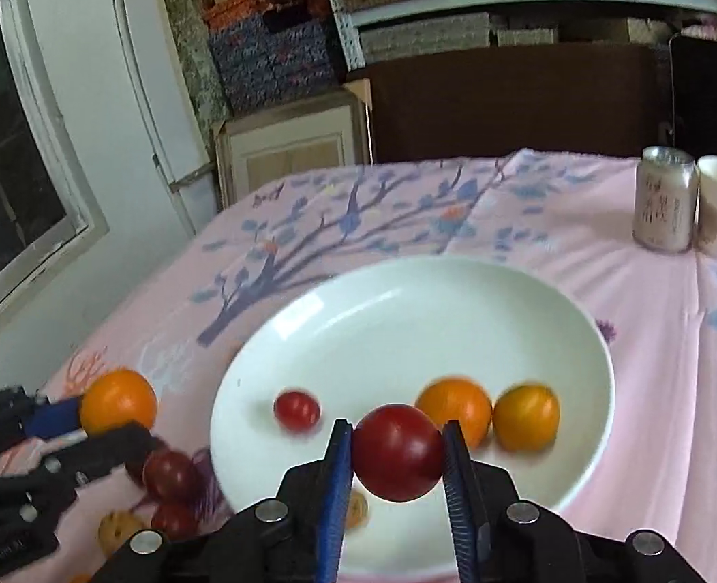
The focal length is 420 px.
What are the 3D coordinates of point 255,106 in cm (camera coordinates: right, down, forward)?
(-41.3, -72.7, 150.3)

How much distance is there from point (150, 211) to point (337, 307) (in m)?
1.298

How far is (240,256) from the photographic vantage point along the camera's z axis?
21.25 inches

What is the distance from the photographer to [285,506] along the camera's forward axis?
7.7cm

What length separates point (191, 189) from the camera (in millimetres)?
1507

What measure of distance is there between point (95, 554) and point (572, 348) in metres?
0.371

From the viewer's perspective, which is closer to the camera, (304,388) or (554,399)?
(554,399)

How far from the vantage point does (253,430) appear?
26.7cm

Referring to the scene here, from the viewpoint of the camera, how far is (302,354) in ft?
1.066

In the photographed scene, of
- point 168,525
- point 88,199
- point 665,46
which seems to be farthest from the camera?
point 88,199

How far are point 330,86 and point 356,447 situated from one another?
142.3 cm

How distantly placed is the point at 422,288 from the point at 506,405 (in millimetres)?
152

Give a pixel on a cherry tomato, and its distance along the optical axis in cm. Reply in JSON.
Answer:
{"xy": [298, 410], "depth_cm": 25.6}

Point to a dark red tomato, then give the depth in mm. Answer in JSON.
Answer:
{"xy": [397, 452], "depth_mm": 107}

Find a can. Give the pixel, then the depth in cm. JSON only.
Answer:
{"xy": [665, 199], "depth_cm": 29.8}

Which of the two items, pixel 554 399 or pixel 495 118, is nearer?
pixel 554 399

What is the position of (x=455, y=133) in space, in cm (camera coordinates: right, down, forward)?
(27.0, -45.9, 113.4)

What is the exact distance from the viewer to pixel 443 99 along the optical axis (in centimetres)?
110.1

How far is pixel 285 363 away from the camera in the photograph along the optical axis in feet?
1.043

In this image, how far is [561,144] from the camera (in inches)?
39.38
